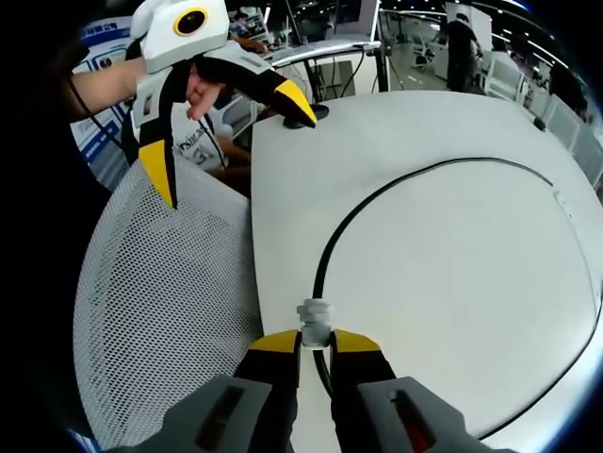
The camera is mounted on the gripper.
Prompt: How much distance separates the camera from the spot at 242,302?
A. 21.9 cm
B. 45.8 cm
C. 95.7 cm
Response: A. 21.9 cm

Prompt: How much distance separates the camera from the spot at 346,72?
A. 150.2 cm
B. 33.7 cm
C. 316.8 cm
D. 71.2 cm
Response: A. 150.2 cm

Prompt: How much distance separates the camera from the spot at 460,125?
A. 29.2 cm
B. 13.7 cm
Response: A. 29.2 cm

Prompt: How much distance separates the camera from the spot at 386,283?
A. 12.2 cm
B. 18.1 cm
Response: B. 18.1 cm

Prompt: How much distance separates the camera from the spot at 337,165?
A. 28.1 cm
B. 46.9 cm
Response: A. 28.1 cm

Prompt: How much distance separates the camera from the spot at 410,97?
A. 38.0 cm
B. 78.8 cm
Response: A. 38.0 cm

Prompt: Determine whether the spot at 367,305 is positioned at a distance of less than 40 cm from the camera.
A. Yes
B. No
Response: A. Yes

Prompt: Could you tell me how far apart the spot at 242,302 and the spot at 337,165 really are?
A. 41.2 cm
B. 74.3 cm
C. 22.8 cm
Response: C. 22.8 cm

